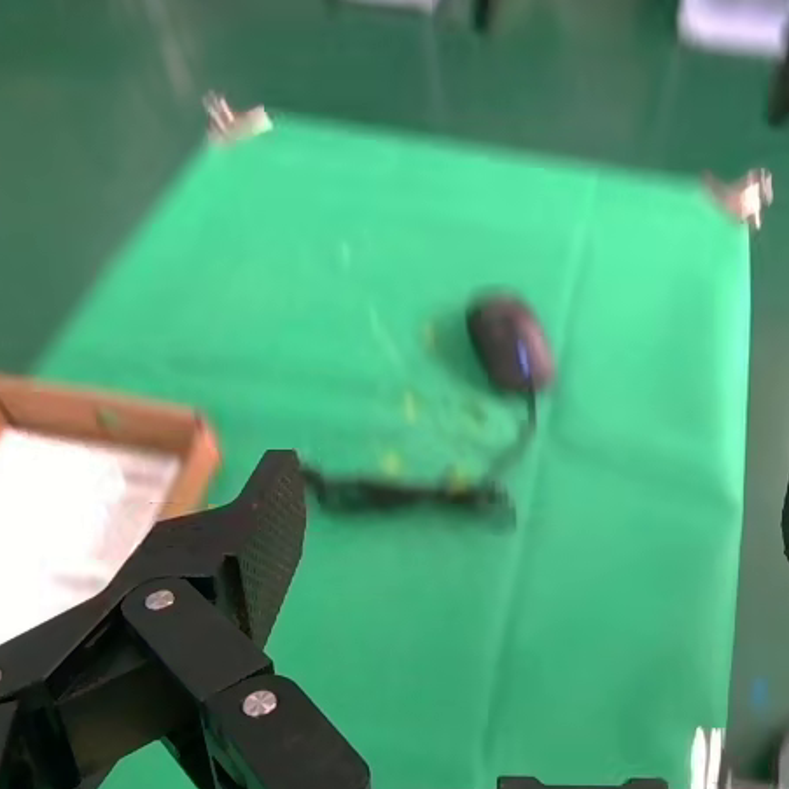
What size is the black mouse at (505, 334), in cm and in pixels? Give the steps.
Actual span ≈ 8.5 cm
Endpoints: (486, 296), (534, 392)
Span in the image = √((534 - 486)² + (392 - 296)²) = 107 px
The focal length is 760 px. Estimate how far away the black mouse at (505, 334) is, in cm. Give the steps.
Distance = focal length × actual span / span in the image = 760 × 8.5 / 107 = 60.4 cm
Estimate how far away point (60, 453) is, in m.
0.54
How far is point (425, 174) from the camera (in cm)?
71.4
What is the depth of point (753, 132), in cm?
75.4
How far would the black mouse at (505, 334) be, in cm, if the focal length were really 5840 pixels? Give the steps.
Distance = focal length × actual span / span in the image = 5840 × 8.5 / 107 = 463.9 cm
